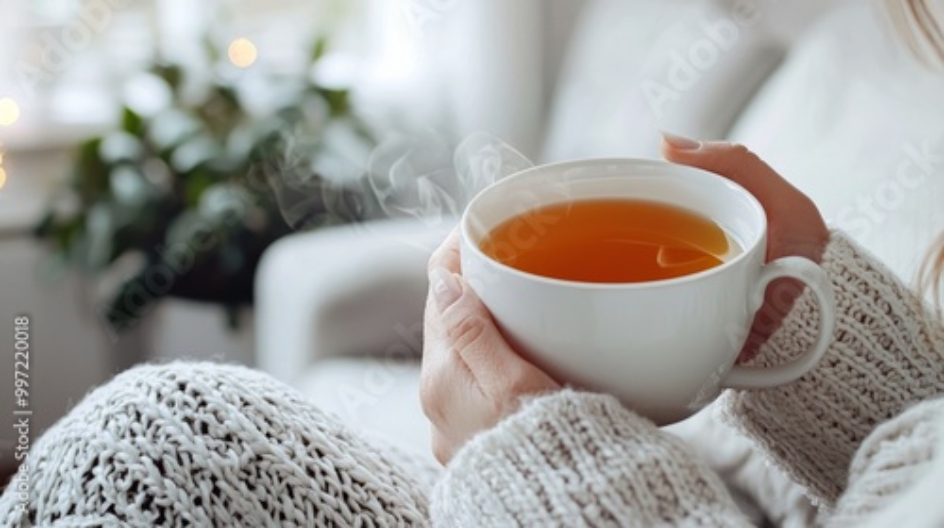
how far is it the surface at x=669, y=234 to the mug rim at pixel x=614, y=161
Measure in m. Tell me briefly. Best guess: 0.039 m.
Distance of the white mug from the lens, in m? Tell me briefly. The white mug sits about 0.641 m away.
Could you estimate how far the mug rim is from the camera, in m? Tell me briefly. Around 0.723 m.
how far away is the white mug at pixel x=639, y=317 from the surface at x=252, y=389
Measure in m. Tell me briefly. About 0.220 m apart.
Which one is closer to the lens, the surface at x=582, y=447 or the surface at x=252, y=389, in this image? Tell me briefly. The surface at x=582, y=447, it seems.
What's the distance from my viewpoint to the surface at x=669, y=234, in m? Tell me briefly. The camera is 0.707 m from the surface at x=669, y=234.
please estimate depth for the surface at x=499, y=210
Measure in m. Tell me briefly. Depth: 0.709 m.
